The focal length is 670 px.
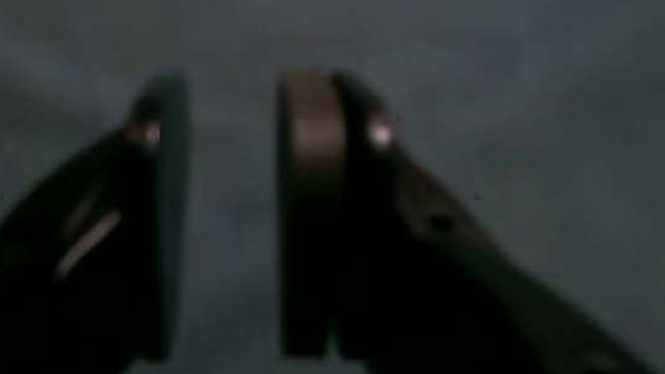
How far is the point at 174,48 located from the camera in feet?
0.949

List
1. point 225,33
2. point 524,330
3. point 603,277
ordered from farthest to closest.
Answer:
point 225,33 > point 603,277 > point 524,330

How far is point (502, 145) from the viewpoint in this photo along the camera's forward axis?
0.738ft

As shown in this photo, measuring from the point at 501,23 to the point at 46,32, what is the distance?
0.728 ft

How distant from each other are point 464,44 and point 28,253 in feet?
0.636

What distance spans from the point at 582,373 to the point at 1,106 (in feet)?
1.069

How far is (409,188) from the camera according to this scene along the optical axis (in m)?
0.089

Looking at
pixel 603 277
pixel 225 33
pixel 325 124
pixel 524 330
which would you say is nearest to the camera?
pixel 524 330

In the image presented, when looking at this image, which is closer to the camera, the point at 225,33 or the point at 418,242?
the point at 418,242

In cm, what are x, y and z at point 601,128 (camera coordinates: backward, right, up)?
(-21.5, 8.1, 1.8)

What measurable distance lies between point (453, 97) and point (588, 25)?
0.047 m

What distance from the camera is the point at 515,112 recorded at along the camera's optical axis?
22.6 centimetres

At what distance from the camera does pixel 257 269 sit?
0.804ft

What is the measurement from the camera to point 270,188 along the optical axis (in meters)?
0.251

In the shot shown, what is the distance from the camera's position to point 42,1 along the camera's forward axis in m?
0.332

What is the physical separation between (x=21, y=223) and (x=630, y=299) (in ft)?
0.572

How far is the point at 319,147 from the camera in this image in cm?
9.0

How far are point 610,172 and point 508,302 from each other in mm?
156

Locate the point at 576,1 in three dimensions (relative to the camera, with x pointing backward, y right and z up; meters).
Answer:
(-0.229, 0.079, 0.061)

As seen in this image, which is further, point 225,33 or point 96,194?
point 225,33

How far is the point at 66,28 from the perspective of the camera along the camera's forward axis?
319 mm

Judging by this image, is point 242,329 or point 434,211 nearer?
point 434,211

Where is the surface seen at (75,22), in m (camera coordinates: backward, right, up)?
(-0.318, -0.128, 0.082)
